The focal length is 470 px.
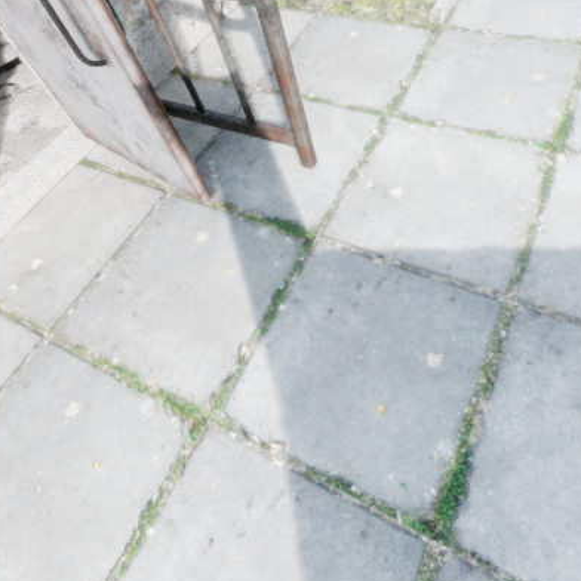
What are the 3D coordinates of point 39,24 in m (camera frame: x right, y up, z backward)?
(-1.14, 1.22, -2.14)

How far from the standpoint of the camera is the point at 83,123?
2.96 meters

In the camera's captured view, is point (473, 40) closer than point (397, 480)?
No

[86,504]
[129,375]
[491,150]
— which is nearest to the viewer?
[86,504]

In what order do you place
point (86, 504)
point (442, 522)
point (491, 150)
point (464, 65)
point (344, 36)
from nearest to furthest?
point (442, 522), point (86, 504), point (491, 150), point (464, 65), point (344, 36)

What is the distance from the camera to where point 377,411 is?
1.99 metres

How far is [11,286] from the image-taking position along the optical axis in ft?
9.15

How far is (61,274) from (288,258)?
1.27 m

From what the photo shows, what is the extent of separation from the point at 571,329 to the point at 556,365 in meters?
0.18

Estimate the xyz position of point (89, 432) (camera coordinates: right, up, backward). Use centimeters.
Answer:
(-85, -58, -226)

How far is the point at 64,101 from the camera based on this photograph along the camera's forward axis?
2.86 metres

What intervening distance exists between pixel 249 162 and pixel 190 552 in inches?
77.5

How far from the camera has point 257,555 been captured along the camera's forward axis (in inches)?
73.7

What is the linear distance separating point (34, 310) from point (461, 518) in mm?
2249

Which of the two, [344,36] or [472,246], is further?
[344,36]

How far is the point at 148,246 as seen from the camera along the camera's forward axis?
2711 millimetres

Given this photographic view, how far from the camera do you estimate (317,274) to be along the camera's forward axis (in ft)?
7.78

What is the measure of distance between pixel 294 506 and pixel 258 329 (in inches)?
29.4

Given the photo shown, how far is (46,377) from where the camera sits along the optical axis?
245 cm

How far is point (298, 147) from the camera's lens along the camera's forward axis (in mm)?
2616

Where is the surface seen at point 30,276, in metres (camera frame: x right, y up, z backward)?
(-1.41, 0.11, -2.80)

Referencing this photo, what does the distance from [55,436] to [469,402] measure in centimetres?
177

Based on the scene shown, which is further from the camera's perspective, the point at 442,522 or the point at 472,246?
the point at 472,246
